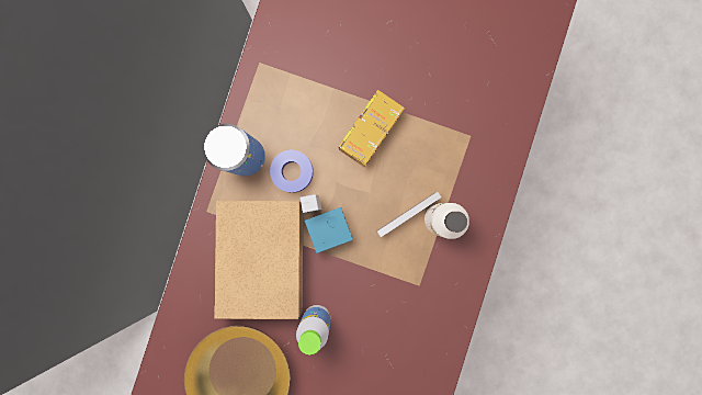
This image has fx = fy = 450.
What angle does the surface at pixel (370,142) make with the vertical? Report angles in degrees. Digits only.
89
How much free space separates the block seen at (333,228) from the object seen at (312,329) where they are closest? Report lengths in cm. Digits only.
9
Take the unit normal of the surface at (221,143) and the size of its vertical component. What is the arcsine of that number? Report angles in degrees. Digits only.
90
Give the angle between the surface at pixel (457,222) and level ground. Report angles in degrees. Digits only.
0
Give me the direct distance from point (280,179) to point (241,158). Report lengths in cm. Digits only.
11
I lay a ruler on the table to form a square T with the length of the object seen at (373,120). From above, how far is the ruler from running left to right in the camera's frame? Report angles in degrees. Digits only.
33
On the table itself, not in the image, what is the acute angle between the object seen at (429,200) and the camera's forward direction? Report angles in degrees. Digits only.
55
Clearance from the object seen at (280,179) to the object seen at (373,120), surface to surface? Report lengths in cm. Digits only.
5
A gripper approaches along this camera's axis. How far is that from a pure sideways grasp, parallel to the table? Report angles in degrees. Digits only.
89
